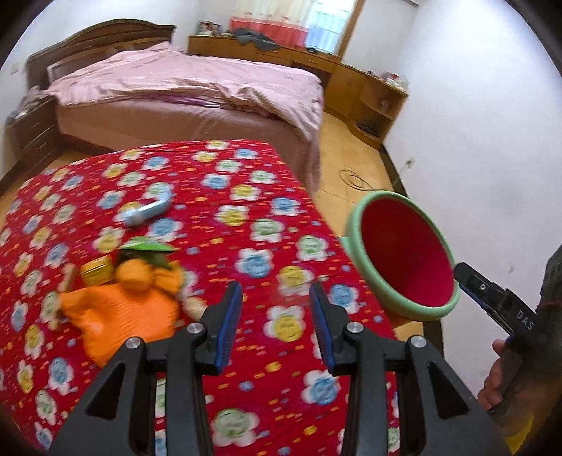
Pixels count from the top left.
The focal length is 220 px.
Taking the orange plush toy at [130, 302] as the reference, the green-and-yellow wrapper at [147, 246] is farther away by 29 millimetres.
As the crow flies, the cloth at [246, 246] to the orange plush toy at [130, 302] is 141 millimetres.
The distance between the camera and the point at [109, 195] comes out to 235 millimetres.
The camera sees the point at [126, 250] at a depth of 154 millimetres.
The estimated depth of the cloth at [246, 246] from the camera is 243 millimetres.
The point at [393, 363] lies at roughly 63 millimetres from the camera.
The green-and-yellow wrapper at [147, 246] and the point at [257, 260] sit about 117 millimetres from each other.
